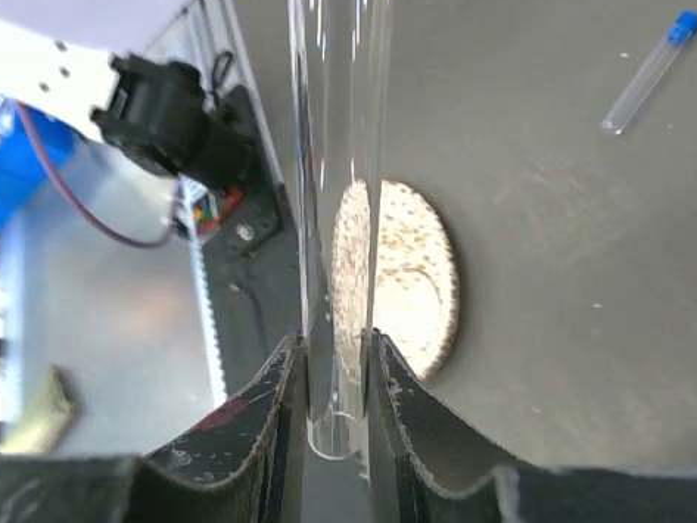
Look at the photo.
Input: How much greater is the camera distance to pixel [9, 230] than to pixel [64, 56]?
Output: 44.3 cm
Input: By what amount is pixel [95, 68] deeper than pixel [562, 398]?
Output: 12.1 cm
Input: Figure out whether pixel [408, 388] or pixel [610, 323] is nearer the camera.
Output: pixel [408, 388]
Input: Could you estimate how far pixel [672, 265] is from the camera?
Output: 32.5 cm
